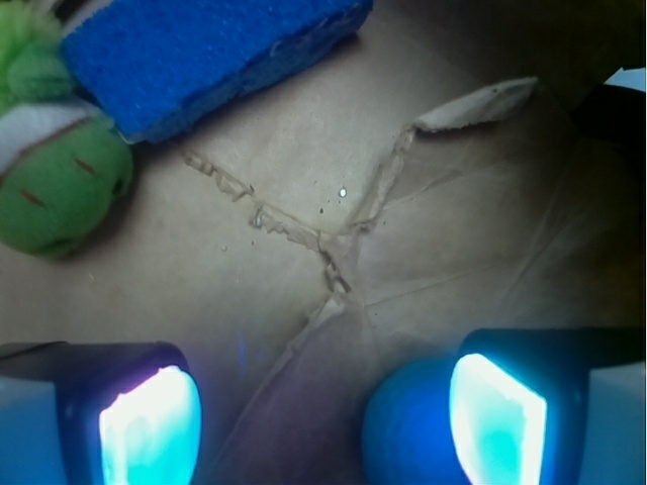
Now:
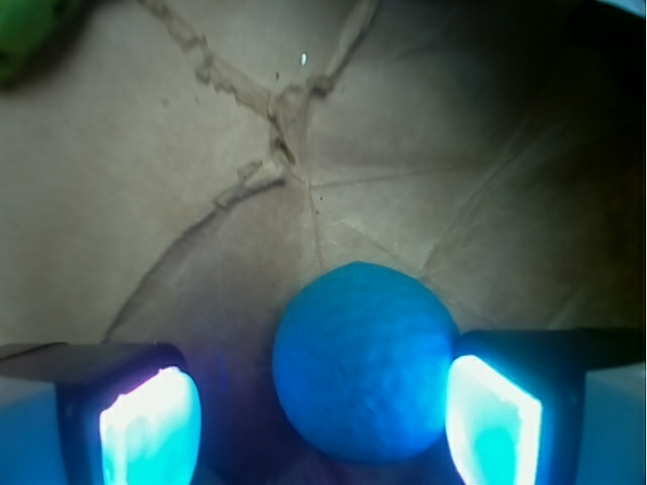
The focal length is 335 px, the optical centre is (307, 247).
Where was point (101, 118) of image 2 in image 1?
[169, 273]
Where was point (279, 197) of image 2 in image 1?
[339, 320]
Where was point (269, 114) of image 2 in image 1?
[320, 249]
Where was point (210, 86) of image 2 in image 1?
[263, 230]
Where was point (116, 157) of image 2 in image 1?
[188, 305]
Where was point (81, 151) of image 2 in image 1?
[155, 304]
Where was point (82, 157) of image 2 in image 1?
[156, 310]
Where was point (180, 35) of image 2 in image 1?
[230, 190]
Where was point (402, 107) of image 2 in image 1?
[438, 224]
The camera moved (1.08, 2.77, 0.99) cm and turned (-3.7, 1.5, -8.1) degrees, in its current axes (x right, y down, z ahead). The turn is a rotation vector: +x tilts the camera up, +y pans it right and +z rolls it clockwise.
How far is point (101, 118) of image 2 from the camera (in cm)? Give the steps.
Same point in image 1: (169, 273)
Lens distortion: too large to triangulate
Depth ≈ 8.0 cm
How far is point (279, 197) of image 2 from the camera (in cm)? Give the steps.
Same point in image 1: (339, 320)
Lens distortion: small
Corrected for the turn = (339, 320) rotated by (3.7, -1.5, 8.1) degrees = (321, 301)
Shift in y = 301 − 197 = 104 px
Pixels from centre = 301 − 247 = 54 px
Depth = (focal length × move down − pixels from centre × move ahead) / shift = (335 × 2.77 − 54 × 0.99) / 104 = (927.95 − 53.46) / 104 = 874.49 / 104 = 8.4 cm
